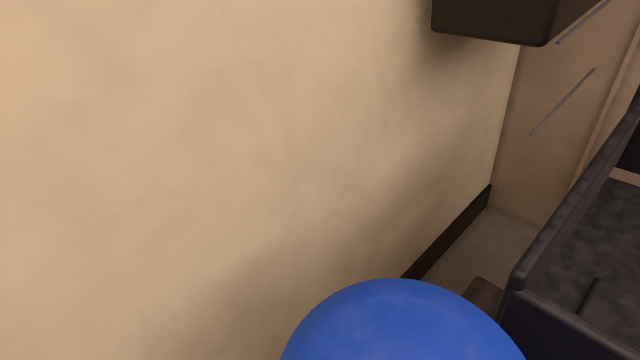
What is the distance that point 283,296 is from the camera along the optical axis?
1078 mm

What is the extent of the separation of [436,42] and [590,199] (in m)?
0.624

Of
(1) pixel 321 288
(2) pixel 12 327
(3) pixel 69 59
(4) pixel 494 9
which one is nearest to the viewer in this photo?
(3) pixel 69 59

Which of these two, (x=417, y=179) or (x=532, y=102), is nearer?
(x=417, y=179)

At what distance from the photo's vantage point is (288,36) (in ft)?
2.337

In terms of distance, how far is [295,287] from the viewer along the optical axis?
1104 mm

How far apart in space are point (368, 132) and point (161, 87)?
24.37 inches

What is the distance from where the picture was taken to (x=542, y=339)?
627 millimetres

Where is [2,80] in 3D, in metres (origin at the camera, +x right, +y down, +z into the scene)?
(-0.408, -0.128, 0.443)

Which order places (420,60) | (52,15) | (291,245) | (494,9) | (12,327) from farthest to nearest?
(420,60) > (291,245) > (494,9) > (12,327) > (52,15)

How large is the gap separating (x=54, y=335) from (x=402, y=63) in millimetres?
1036

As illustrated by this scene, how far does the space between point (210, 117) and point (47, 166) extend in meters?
0.266

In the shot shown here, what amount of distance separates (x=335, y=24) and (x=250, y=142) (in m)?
0.332

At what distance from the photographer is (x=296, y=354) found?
1.647 ft

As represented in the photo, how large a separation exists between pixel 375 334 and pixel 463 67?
1.126 metres

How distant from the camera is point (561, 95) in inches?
62.14

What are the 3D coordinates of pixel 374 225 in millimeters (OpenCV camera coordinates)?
(207, 173, 1308)

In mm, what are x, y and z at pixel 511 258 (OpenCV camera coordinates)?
(1062, 435, 1913)

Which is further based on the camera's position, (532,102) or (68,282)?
(532,102)

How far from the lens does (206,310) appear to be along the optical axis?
2.845 ft

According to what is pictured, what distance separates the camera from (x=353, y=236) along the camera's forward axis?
123.1 cm

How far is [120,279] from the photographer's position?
2.197ft

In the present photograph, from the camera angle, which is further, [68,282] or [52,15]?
[68,282]
